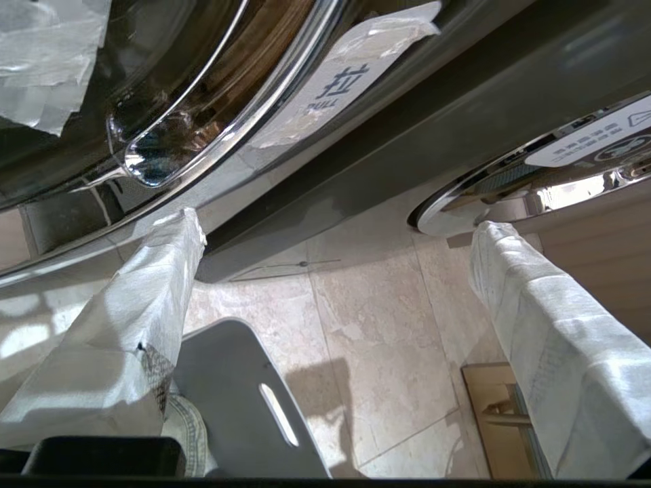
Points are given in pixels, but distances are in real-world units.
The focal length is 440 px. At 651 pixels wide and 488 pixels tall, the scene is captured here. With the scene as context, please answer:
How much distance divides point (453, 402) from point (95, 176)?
1009 millimetres

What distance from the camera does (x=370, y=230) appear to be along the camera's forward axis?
54.6cm

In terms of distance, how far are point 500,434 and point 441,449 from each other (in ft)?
0.525

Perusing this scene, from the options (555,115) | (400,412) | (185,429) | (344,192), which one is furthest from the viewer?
(400,412)

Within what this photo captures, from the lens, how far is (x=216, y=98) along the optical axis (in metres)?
0.174

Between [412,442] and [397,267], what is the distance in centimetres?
38.3

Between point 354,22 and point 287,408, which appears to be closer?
point 354,22

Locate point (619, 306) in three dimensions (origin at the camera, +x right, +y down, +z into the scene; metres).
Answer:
(0.842, 0.181, 1.310)

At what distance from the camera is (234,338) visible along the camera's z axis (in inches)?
18.35

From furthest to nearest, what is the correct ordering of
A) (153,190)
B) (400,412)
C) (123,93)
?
(400,412)
(153,190)
(123,93)

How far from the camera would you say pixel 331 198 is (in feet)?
1.415

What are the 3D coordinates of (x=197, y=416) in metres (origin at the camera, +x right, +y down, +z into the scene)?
(-0.187, 0.251, 0.626)

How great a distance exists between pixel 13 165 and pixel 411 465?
94.0 cm

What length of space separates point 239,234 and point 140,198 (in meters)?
0.319

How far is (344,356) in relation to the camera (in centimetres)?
88.5

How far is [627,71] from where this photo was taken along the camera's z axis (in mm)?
270

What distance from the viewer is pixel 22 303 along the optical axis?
1.879 feet

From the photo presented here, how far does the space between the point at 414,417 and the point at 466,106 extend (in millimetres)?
806

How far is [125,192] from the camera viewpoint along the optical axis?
219 mm

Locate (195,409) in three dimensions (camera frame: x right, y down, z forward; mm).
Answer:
(-190, 242, 628)

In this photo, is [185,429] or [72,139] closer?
[72,139]

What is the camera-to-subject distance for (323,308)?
88.7cm

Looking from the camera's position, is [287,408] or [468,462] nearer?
[287,408]
